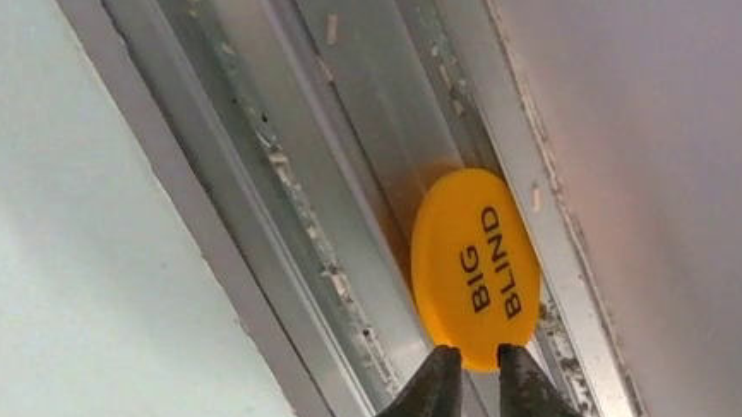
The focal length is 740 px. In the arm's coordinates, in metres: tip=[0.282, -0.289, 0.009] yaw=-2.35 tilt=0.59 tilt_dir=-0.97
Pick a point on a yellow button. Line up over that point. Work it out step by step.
Yellow button: pixel (472, 265)
Going straight down, the gripper lands at: (469, 328)
Error right in the picture ≈ 0.002 m
Error up in the picture ≈ 0.013 m
Picture right, in the arm's axes = (cos(yaw), sin(yaw)) = (cos(-2.35), sin(-2.35)) = (-0.703, -0.711)
Picture up, in the arm's axes = (-sin(yaw), cos(yaw)) = (0.711, -0.703)
Move = error right × picture right + error up × picture up = 0.002 × (-0.703, -0.711) + 0.013 × (0.711, -0.703) = (0.008, -0.011) m
Target = tip + move = (0.282, -0.289) + (0.008, -0.011) = (0.290, -0.300) m
Distance to move = √(0.008² + (-0.011)²) = 0.014 m
Lined up to begin with (within 0.02 m)? 0.014 < 0.02, so yes
